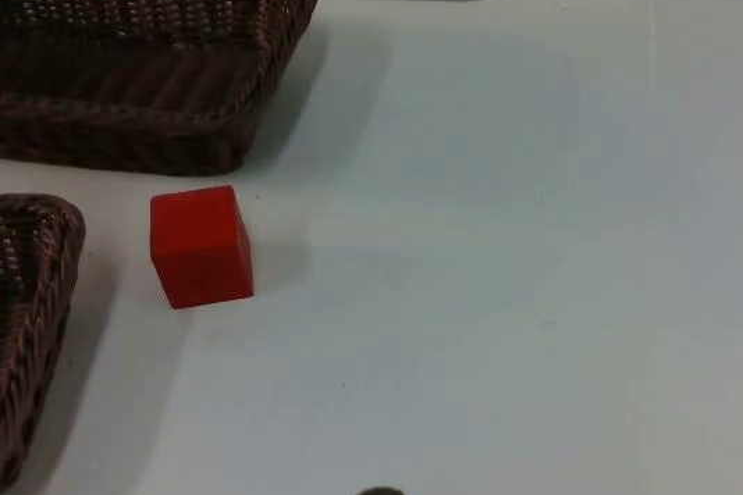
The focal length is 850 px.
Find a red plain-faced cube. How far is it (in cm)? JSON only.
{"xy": [199, 235], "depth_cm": 47.4}
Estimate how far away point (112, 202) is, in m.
0.570
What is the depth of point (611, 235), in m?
0.534
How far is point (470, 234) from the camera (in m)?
0.539
